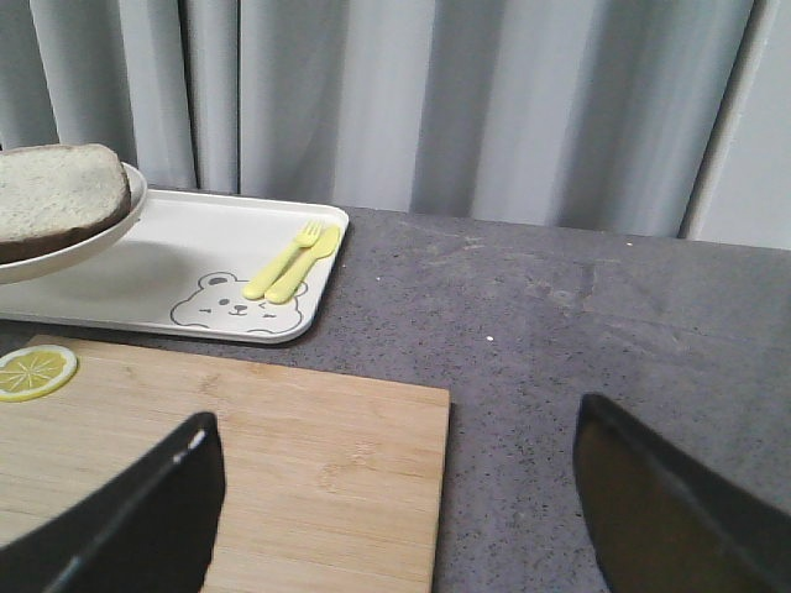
So in this frame, is the round white plate seen at column 45, row 264 off to the right or the left of the gripper? Answer: left
Does shifting the bread leftward increase its distance from the gripper? (yes/no) Answer: yes
